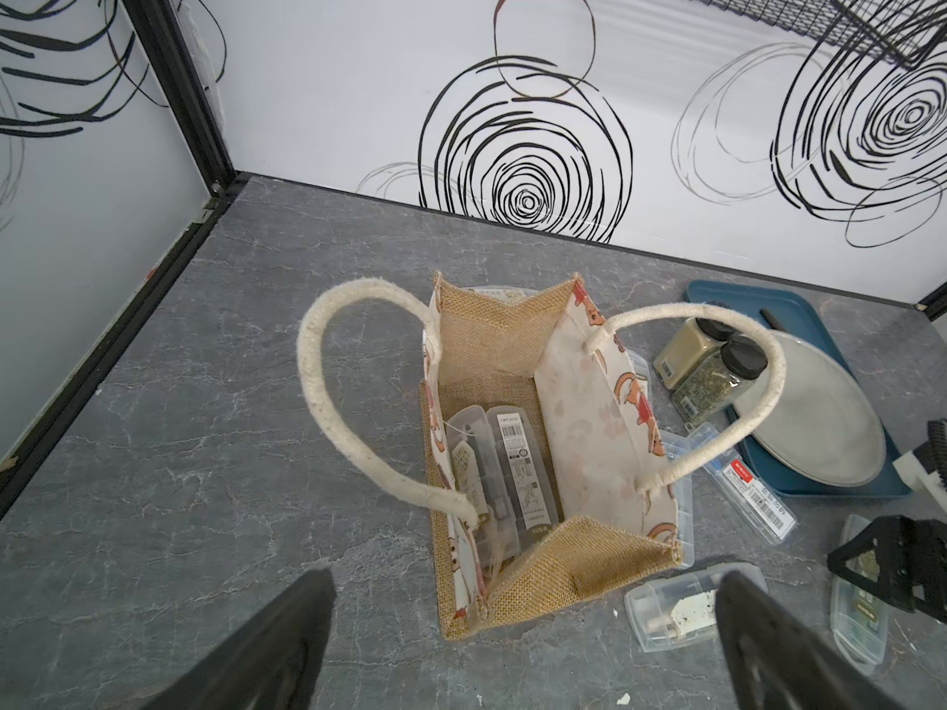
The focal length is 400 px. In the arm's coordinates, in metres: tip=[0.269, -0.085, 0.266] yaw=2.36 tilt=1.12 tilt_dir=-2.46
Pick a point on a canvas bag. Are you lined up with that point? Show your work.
Canvas bag: pixel (537, 353)
Where the gripper would land if lowered straight down: (447, 644)
Gap right in the image ~ 0.058 m
Gap up in the image ~ 0.220 m
Image right, in the arm's axes = (cos(yaw), sin(yaw)) = (cos(2.36), sin(2.36)) = (-0.710, 0.704)
Image up, in the arm's axes = (-sin(yaw), cos(yaw)) = (-0.704, -0.710)
Move = gap right * image right + gap up * image up = 0.058 * (-0.710, 0.704) + 0.220 * (-0.704, -0.710) = (-0.196, -0.115) m
Goal = tip + move = (0.269, -0.085) + (-0.196, -0.115) = (0.073, -0.200) m
Distance to move = sqrt((-0.196)**2 + (-0.115)**2) = 0.227 m
Lined up (within 0.02 m)? 0.227 >= 0.02, so no
